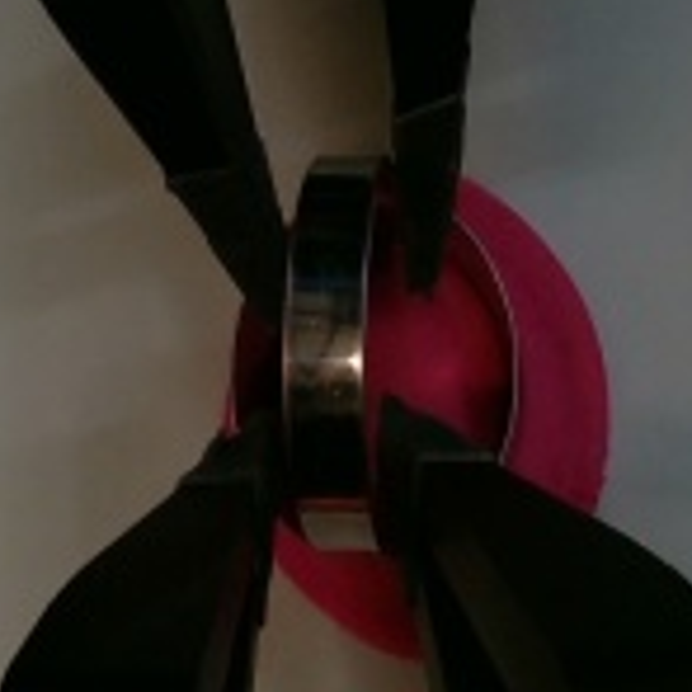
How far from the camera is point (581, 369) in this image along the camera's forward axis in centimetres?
14.8

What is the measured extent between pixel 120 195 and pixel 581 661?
13.4 centimetres

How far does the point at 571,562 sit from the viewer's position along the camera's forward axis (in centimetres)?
9.3

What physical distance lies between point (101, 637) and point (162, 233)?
0.10 metres

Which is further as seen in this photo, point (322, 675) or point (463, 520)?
point (322, 675)

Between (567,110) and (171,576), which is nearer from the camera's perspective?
(171,576)

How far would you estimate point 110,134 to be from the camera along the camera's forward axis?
174mm

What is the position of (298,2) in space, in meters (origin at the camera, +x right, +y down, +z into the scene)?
(-0.011, -0.058, 0.169)

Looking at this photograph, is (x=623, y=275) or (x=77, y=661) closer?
(x=77, y=661)

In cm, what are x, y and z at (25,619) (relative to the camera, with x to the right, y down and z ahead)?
(-7.7, 5.0, 17.0)

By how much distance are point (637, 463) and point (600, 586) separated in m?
0.07

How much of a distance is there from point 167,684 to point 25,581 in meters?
0.12

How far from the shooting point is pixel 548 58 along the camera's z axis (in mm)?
163

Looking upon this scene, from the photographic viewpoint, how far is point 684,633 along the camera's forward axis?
0.08 meters

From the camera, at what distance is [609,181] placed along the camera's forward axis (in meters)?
0.16

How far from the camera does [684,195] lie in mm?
157

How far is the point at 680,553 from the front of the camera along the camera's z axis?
152mm

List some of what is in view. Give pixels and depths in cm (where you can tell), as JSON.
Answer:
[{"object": "dough", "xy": [520, 383], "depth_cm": 14.3}, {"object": "cutter", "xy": [331, 298]}]
